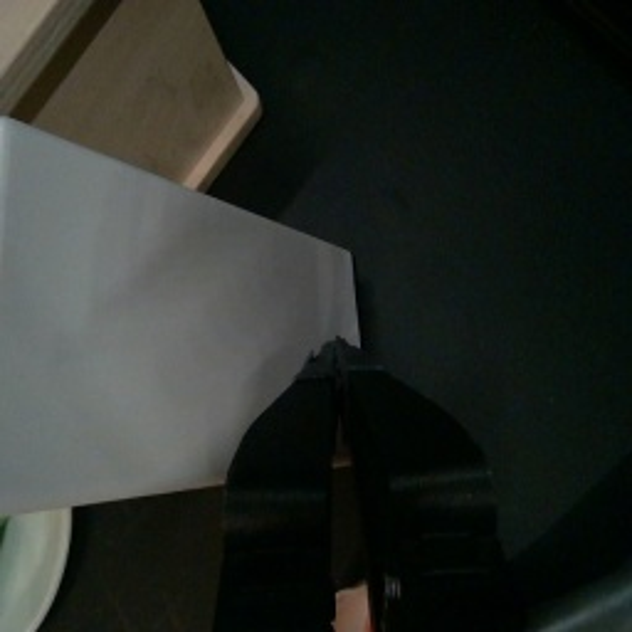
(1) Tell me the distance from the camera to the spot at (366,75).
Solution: 225 mm
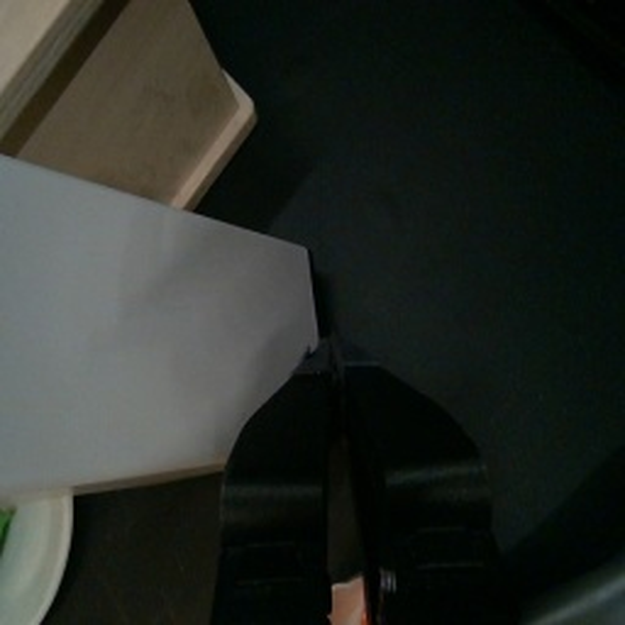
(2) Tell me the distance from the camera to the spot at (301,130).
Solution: 230 mm
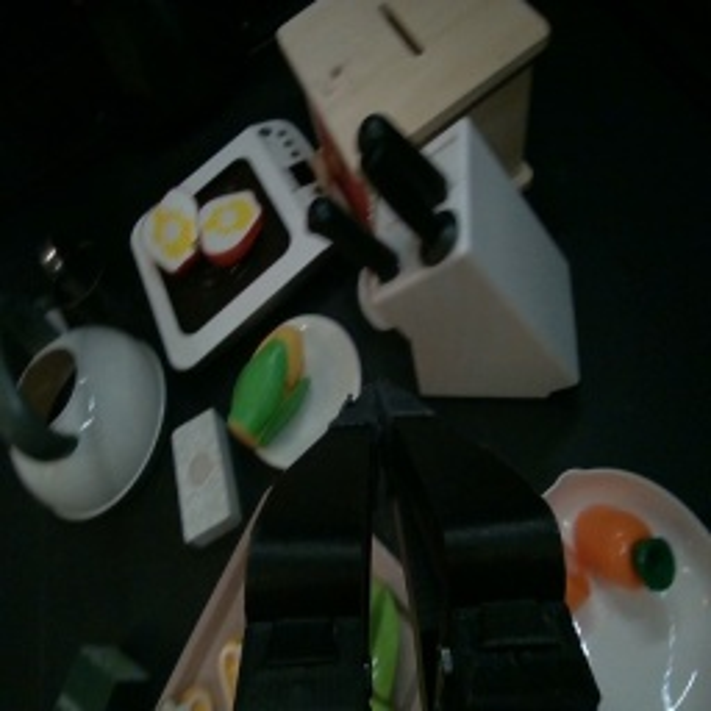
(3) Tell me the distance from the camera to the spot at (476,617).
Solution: 71 mm
